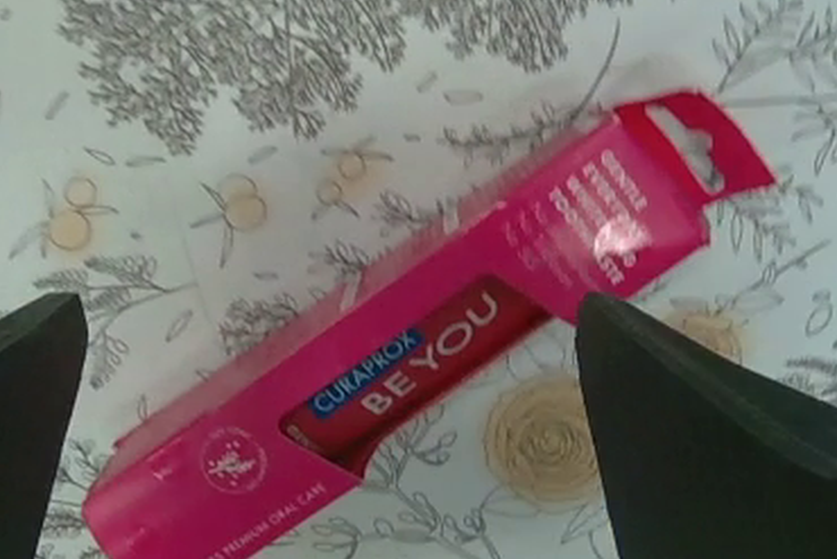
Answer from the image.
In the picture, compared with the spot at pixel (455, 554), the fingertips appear higher.
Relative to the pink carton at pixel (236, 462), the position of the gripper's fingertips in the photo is higher.
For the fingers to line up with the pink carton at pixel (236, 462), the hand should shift 2.2 cm to the left.
